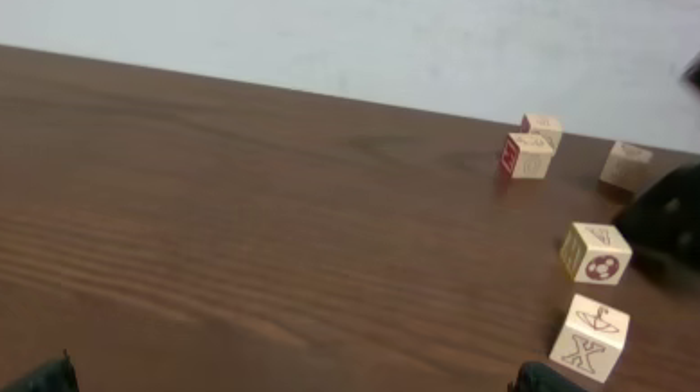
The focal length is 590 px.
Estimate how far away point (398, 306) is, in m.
0.356
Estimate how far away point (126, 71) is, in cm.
62.9
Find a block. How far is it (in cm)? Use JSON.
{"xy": [592, 335], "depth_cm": 30.6}
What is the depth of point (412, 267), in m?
0.389
